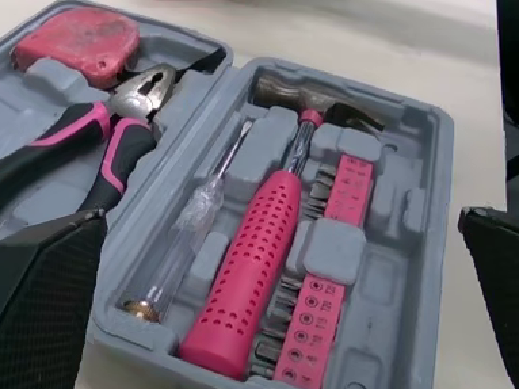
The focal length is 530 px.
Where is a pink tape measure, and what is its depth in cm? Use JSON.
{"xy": [76, 46], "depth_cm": 29.4}
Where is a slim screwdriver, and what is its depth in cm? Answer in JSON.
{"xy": [199, 213], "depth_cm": 22.6}
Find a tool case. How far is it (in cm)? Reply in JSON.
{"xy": [370, 378], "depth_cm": 18.7}
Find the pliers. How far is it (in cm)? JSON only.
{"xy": [42, 161], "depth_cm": 23.5}
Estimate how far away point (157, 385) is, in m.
0.188
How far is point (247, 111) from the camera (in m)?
0.287
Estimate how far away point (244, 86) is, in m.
0.292
